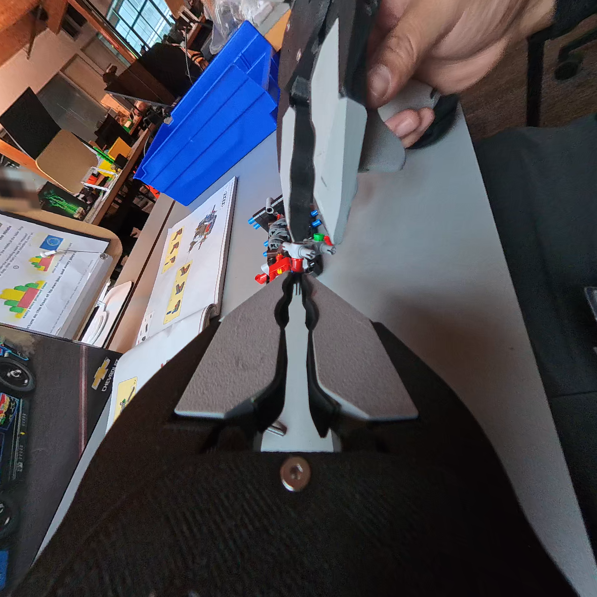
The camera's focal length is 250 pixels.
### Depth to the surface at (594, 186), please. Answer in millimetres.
213

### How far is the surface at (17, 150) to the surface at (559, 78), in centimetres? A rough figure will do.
712

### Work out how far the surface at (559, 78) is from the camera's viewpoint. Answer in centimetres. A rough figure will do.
87

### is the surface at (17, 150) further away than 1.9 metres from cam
Yes

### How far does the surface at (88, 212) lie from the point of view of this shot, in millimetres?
1711

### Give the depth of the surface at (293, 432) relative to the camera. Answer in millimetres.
169

